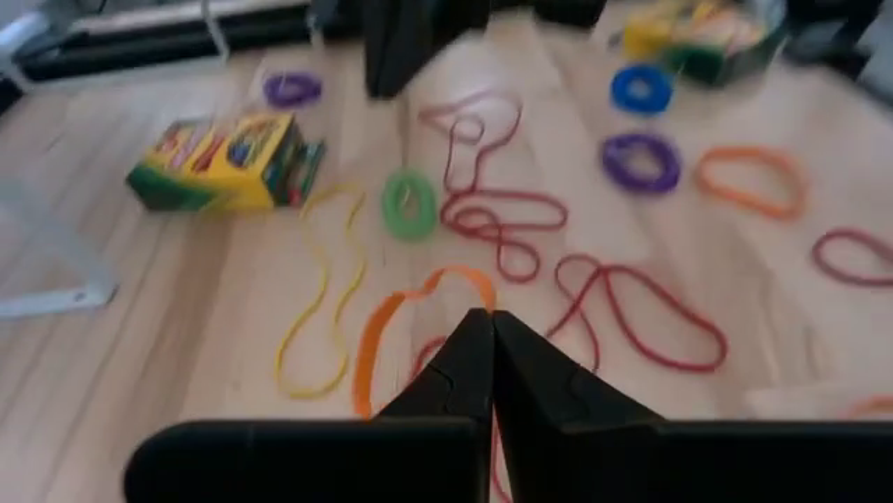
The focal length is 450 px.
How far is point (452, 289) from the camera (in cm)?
24.2
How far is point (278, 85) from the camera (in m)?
0.406
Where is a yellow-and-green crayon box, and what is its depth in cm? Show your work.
Position in the image: (221, 166)
Edges: (140, 162), (318, 162)
Apparent size = 318 - 140 = 178 px
True size: about 11.7 cm
Distance = focal length * true size / apparent size = 450 * 11.7 / 178 = 29.6 cm
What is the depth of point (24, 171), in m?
0.364
